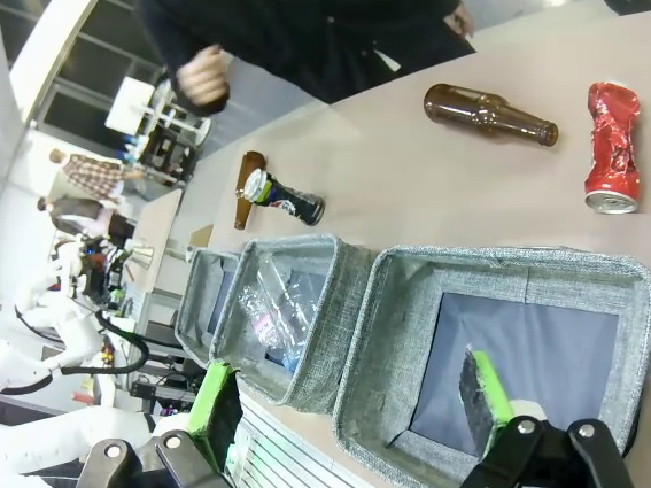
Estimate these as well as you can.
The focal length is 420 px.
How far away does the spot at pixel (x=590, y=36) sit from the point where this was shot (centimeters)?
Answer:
37.9 cm.
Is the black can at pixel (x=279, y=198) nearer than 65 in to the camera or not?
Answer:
Yes.
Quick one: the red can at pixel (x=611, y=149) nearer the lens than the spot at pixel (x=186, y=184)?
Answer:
Yes.
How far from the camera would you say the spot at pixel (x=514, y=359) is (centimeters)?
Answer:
35.7 cm.
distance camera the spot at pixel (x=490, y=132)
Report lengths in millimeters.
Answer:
442 mm.
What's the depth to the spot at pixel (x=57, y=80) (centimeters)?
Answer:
477.0 cm.
